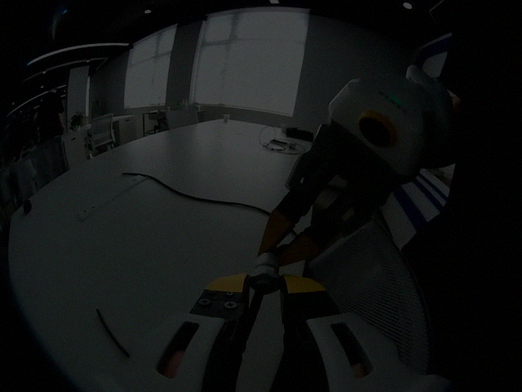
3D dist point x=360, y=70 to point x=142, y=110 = 419.3 centimeters
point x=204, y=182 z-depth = 55.4 centimeters
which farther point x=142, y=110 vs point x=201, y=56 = point x=142, y=110
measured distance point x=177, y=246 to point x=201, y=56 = 316.6 centimeters
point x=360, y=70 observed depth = 147.5 centimeters
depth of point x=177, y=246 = 31.6 centimeters
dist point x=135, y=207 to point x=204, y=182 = 24.4 centimeters
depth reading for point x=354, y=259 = 24.0 centimeters
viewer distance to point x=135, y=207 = 38.3 centimeters
